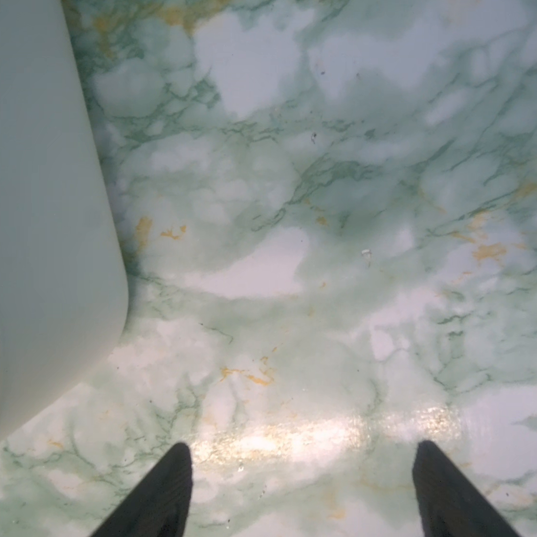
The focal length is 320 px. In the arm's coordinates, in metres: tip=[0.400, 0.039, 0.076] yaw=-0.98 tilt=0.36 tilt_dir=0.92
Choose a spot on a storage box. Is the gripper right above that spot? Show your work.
Storage box: pixel (16, 195)
Going straight down, the gripper lands at: (311, 370)
Gap right in the picture: about -0.090 m
Gap up in the picture: about 0.072 m
Picture right, in the arm's axes = (cos(yaw), sin(yaw)) = (cos(-0.98), sin(-0.98)) = (0.557, -0.830)
Picture up, in the arm's axes = (-sin(yaw), cos(yaw)) = (0.830, 0.557)
Move = gap right * picture right + gap up * picture up = -0.090 * (0.557, -0.830) + 0.072 * (0.830, 0.557) = (0.010, 0.115) m
New position = tip + move = (0.400, 0.039) + (0.010, 0.115) = (0.410, 0.154) m
Distance to move = sqrt(0.010^2 + 0.115^2) = 0.115 m
Lined up (within 0.02 m)? 0.115 >= 0.02, so no
